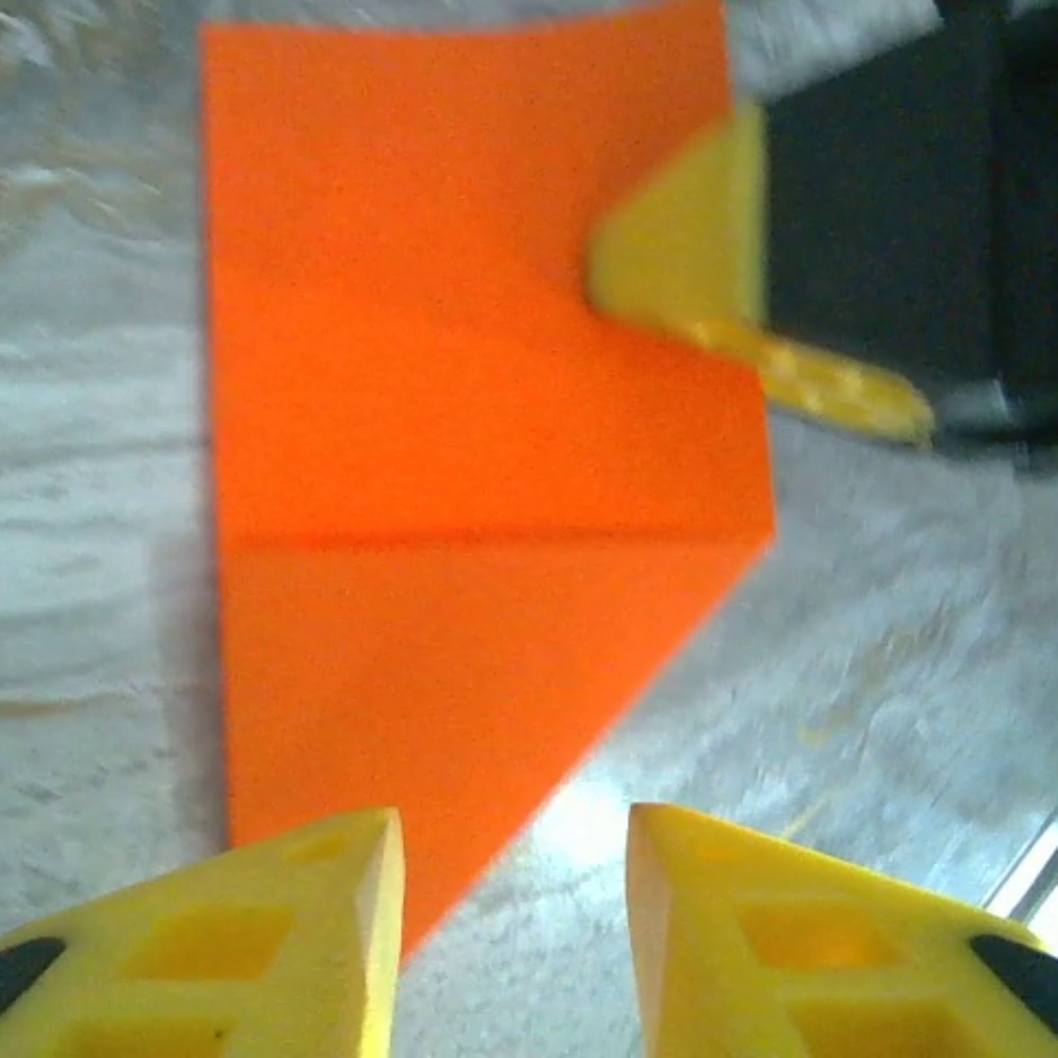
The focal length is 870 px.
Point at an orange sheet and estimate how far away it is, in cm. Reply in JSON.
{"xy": [468, 331], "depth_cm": 16.0}
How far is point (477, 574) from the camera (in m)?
0.15
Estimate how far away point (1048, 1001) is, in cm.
5.6
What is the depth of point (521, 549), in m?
0.15
